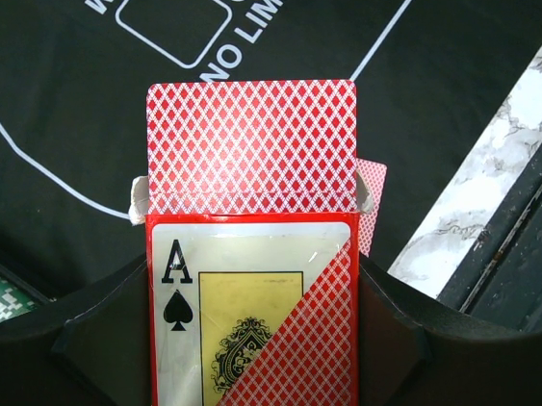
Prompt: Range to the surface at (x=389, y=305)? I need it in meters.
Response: About 0.086 m from the camera.

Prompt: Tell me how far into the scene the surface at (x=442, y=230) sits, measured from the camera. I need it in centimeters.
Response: The surface at (x=442, y=230) sits about 32.7 cm away.

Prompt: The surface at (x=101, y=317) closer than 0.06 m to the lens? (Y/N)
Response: N

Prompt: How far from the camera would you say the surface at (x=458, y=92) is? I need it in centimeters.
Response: The camera is 33.6 cm from the surface at (x=458, y=92).

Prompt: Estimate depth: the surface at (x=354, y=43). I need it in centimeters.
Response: I'd estimate 34.3 cm.

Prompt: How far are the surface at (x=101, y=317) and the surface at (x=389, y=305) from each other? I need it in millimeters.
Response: My estimate is 65 mm.

